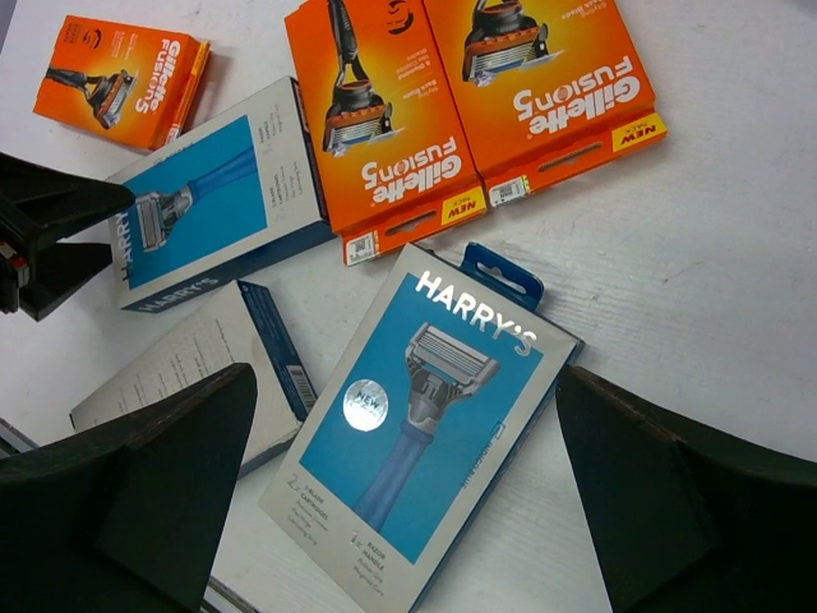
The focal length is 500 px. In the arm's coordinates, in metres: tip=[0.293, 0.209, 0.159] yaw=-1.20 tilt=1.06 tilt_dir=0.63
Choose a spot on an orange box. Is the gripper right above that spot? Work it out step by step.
Orange box: at (120, 82)
Spot straight below the gripper: (498, 370)
Error right in the picture ≈ -0.324 m
Error up in the picture ≈ 0.245 m
Picture right, in the arm's axes = (cos(yaw), sin(yaw)) = (cos(-1.20), sin(-1.20)) = (0.362, -0.932)
Picture up, in the arm's axes = (-sin(yaw), cos(yaw)) = (0.932, 0.362)
Move = error right × picture right + error up × picture up = -0.324 × (0.362, -0.932) + 0.245 × (0.932, 0.362) = (0.111, 0.391) m
Goal = tip + move = (0.293, 0.209) + (0.111, 0.391) = (0.404, 0.600) m
Distance to move = √(0.111² + 0.391²) = 0.406 m
Lined up (within 0.02 m)? 0.406 ≥ 0.02, so no
